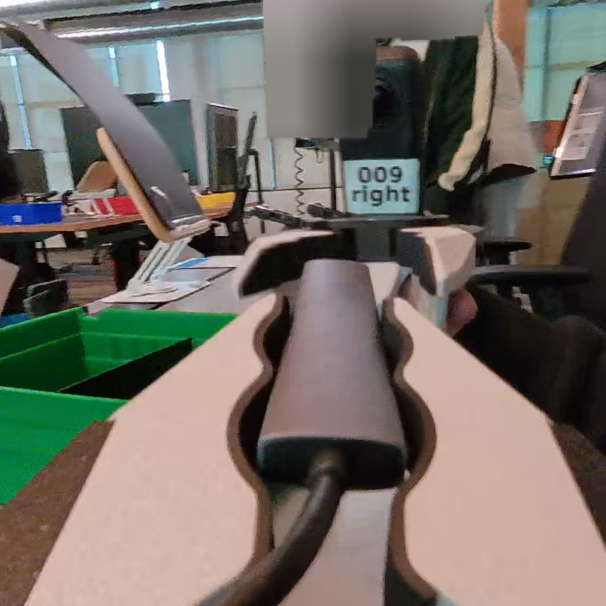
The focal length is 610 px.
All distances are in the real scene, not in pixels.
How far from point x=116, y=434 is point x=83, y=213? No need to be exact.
396 cm
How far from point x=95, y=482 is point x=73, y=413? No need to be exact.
31 cm
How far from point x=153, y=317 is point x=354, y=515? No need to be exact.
30 cm
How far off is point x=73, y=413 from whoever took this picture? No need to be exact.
37 cm
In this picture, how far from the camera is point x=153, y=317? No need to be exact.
60 cm
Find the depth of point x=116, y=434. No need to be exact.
9 cm
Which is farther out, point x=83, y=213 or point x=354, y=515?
point x=83, y=213
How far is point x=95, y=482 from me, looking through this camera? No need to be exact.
8 cm
